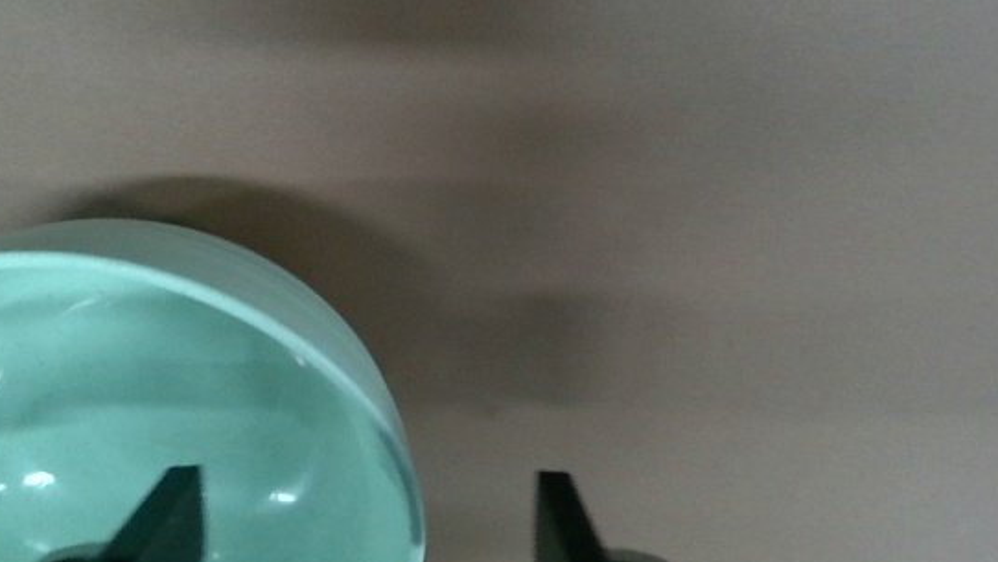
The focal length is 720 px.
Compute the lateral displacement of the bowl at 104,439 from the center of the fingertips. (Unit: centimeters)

Left: 7.4cm.

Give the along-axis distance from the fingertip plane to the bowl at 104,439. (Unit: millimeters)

Approximately 27mm.

